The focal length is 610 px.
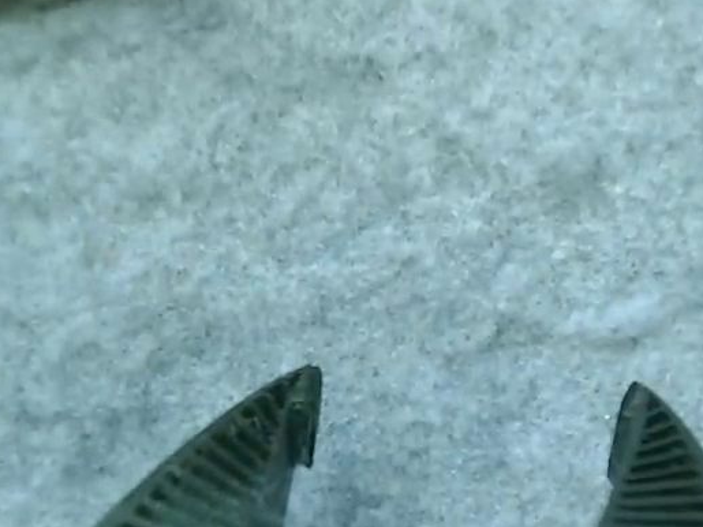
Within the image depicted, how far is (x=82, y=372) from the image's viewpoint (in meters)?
0.140

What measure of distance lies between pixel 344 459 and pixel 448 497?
0.024 meters

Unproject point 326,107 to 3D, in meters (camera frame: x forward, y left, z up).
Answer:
(0.148, 0.006, 0.037)

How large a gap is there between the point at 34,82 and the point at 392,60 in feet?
0.282

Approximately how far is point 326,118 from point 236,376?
64mm

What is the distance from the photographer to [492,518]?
131 millimetres

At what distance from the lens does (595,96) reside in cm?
14.7

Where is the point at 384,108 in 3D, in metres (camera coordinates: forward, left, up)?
(0.148, -0.008, 0.037)

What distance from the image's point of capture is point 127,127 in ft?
0.489

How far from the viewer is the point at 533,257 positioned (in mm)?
140

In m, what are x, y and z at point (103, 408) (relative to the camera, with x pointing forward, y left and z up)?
(0.138, 0.055, -0.032)

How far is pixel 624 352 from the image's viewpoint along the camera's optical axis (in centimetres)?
13.6

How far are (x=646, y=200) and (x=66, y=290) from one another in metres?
0.135

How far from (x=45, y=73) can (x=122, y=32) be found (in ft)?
0.068

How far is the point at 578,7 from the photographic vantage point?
0.151m

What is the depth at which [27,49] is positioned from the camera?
15.3 centimetres

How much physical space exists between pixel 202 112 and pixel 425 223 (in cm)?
5.9

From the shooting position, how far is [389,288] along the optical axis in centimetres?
14.1
